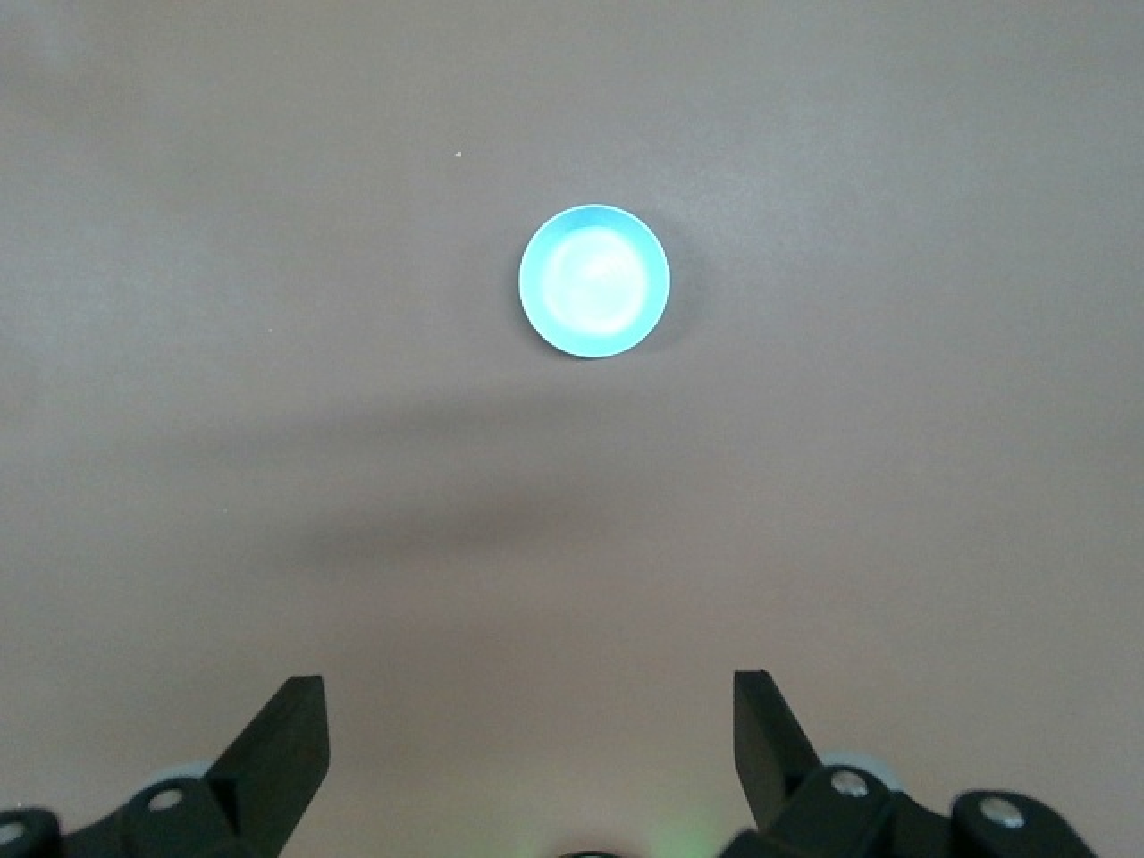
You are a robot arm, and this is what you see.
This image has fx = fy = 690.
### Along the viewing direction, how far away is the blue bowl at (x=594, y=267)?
0.588 meters.

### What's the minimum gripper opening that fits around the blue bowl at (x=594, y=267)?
0.124 meters.

